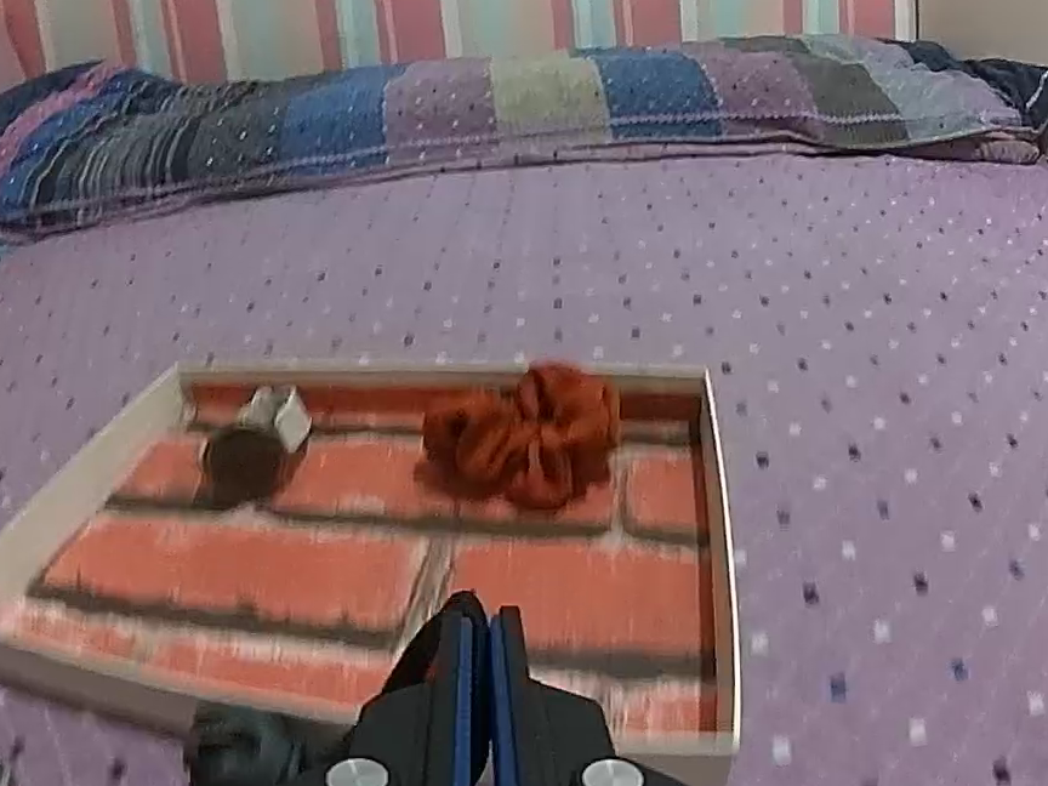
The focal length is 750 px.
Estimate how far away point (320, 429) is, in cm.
44.0
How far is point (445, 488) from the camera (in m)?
0.38
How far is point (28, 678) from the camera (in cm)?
27.1
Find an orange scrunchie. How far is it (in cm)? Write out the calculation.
Location: (540, 439)
Endpoints: (451, 475), (617, 408)
Apparent size = sqrt((617 - 451)^2 + (475 - 408)^2) = 179 px
Actual size ≈ 8.5 cm
Distance from the camera = focal length * actual size / apparent size = 750 * 8.5 / 179 = 35.6 cm
